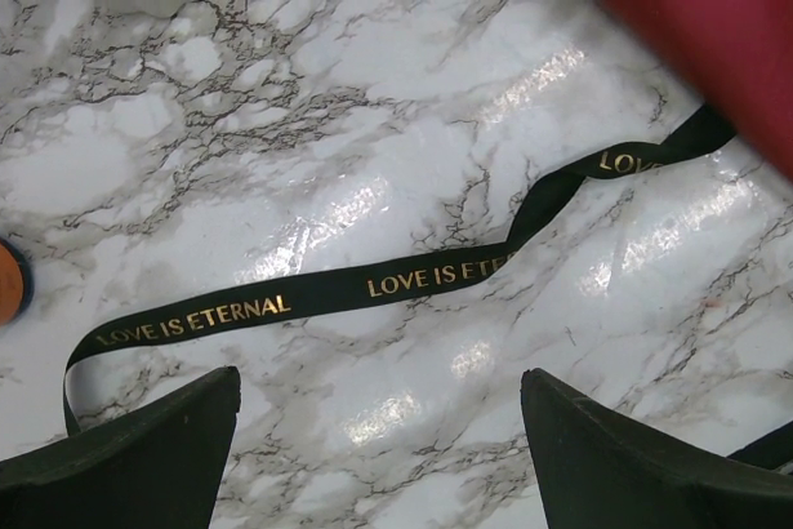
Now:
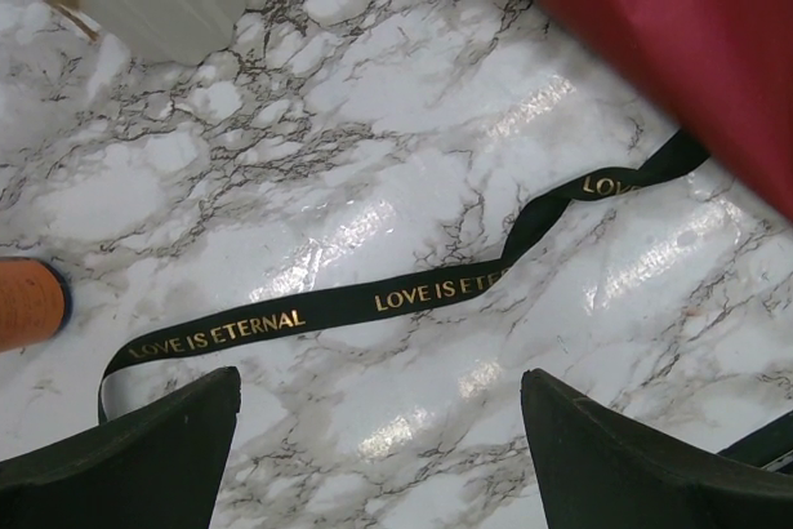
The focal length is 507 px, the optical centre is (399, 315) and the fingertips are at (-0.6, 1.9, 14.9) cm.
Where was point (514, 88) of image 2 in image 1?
[526, 51]
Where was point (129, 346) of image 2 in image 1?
[97, 332]
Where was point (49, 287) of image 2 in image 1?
[5, 266]
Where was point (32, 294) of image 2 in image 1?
out of view
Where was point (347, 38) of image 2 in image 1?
out of view
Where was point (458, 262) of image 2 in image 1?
[459, 245]
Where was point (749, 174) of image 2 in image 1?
[779, 154]
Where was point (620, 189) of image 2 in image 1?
[641, 166]
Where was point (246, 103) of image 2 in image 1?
[226, 63]
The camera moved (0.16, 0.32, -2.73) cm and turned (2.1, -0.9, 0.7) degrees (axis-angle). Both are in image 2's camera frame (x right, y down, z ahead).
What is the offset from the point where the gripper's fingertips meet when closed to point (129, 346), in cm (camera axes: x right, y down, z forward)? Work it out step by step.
Same point in image 1: (97, 332)
Lens distortion: small
With the camera's turn undone = (97, 332) rotated by (-2.1, 0.9, -0.7) degrees = (107, 354)
Disparity in x = 107 - 129 = -22 px
Pixels from centre = 107 - 399 = -292 px
Depth = (focal length * move right - pixels from centre * move ahead) / disparity = (507 * 0.16 - (-292) * (-2.73)) / (-22) = (81.12 - 797.16) / (-22) = -716.04 / (-22) = 32.5 cm
Right of the camera: about -17.5 cm
Down from the camera: about 2.0 cm
From the fingertips = (right, down, depth) - fingertips = (-17.5, 2.0, 32.5) - (-0.6, 1.9, 14.9) = (-16.9, 0.1, 17.6) cm
If I closed now, would that point be between the fingertips? no
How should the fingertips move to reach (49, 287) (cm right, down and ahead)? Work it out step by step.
Same point in image 1: (5, 266)
Lens distortion: small
With the camera's turn undone = (5, 266) rotated by (-2.1, 0.9, -0.7) degrees = (18, 290)
Disparity in x = 18 - 49 = -31 px
Pixels from centre = 18 - 399 = -381 px
Depth = (focal length * move right - pixels from centre * move ahead) / disparity = (507 * 0.16 - (-381) * (-2.73)) / (-31) = (81.12 - 1040.13) / (-31) = -959.01 / (-31) = 30.9 cm
Right of the camera: about -21.6 cm
Down from the camera: about -1.8 cm
From the fingertips = (right, down, depth) - fingertips = (-21.6, -1.8, 30.9) - (-0.6, 1.9, 14.9) = (-21.0, -3.7, 16.0) cm
If I closed now, would that point be between the fingertips? no
